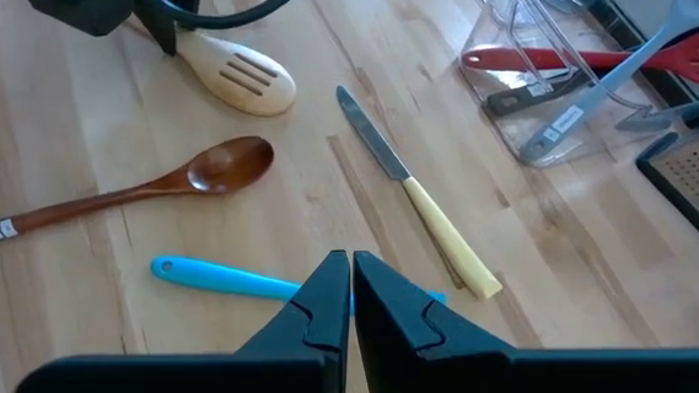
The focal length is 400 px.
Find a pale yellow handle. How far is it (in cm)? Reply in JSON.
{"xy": [482, 281], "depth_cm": 29.6}
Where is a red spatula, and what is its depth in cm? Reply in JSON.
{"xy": [686, 59], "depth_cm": 37.0}
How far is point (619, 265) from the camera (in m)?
0.340
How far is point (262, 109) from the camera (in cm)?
32.9
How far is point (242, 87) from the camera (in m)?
0.326
